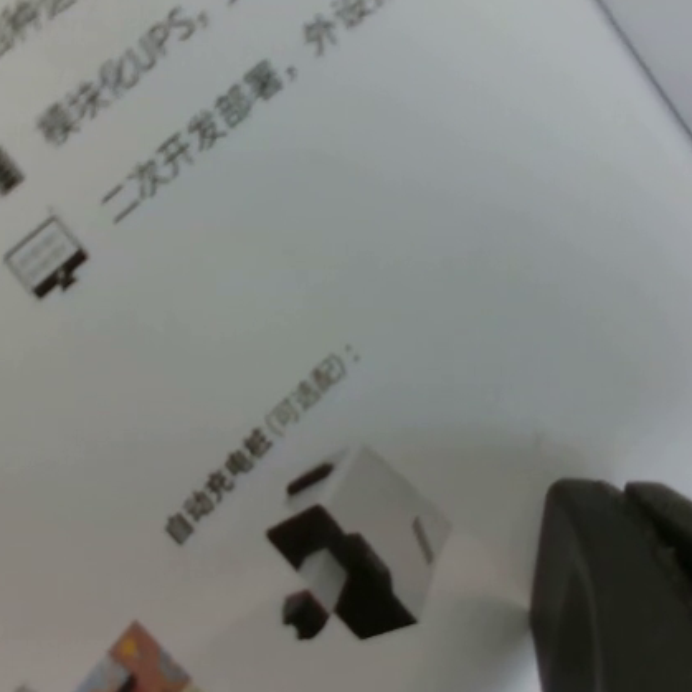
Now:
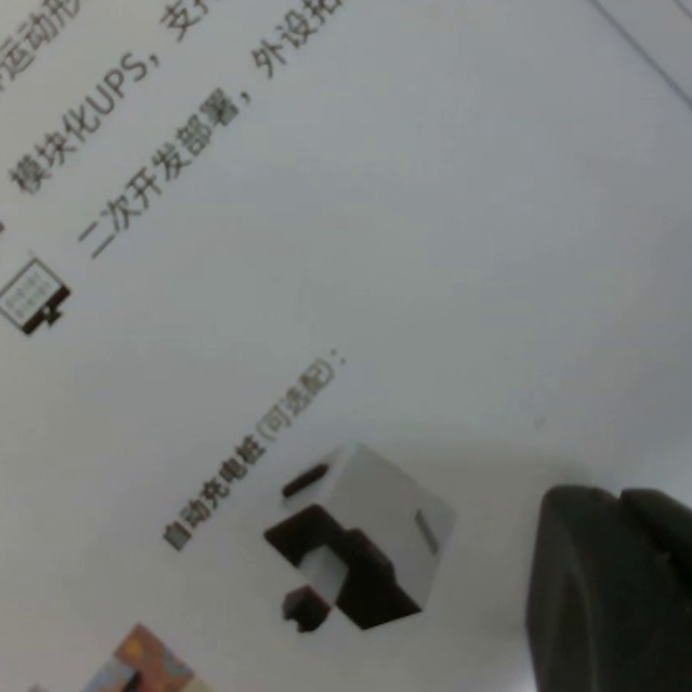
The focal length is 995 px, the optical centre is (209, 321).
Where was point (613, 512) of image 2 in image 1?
on the gripper
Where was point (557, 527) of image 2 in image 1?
on the gripper
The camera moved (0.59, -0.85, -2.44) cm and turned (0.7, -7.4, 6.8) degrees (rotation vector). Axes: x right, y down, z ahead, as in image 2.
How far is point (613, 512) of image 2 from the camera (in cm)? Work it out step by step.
In image 1: it moves with the camera, so can't triangulate
Depth ≈ 10.5 cm
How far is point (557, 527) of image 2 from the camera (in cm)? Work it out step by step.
In image 1: it moves with the camera, so can't triangulate
Depth ≈ 10.5 cm
